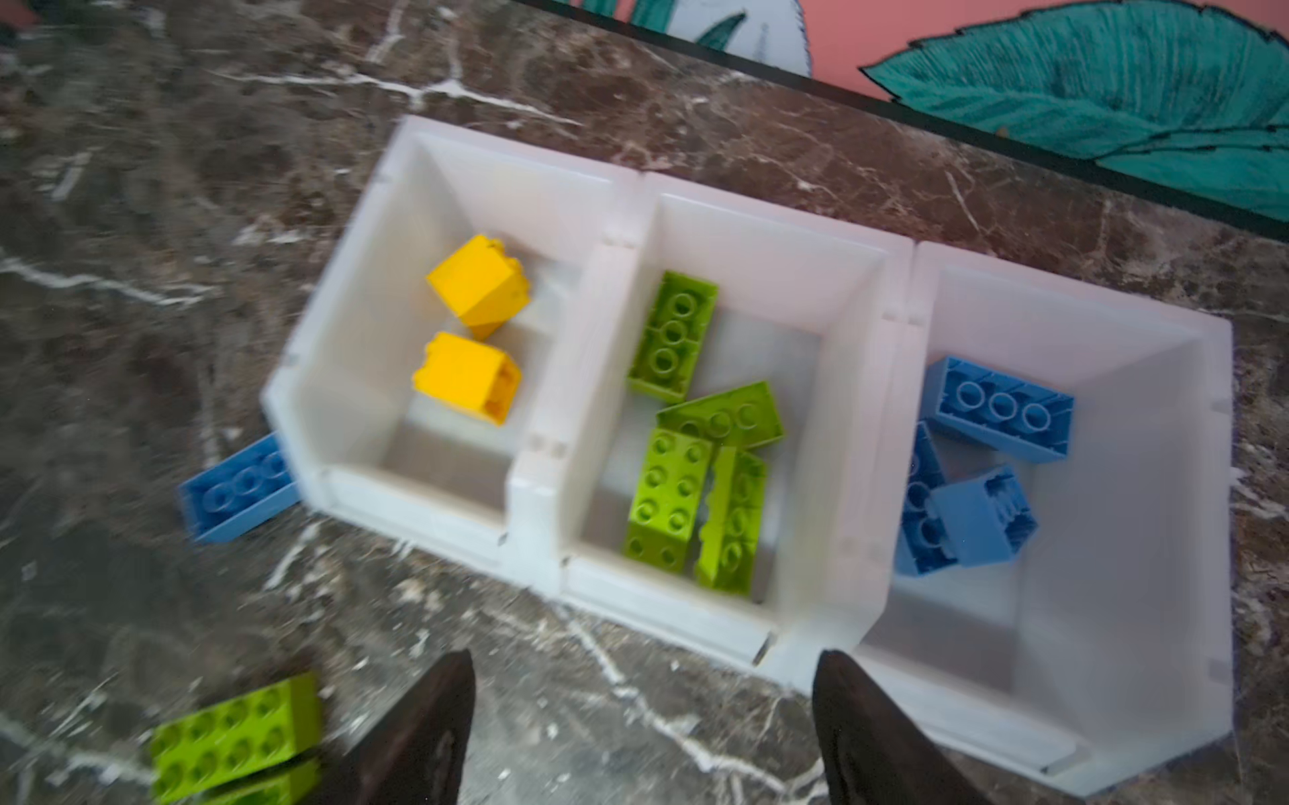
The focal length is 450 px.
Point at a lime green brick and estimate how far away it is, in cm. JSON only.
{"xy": [669, 490], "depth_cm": 22.4}
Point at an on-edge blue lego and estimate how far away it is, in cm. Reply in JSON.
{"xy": [244, 490], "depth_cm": 24.2}
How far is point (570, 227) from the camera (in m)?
0.241
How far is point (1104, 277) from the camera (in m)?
0.266
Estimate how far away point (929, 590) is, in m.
0.225
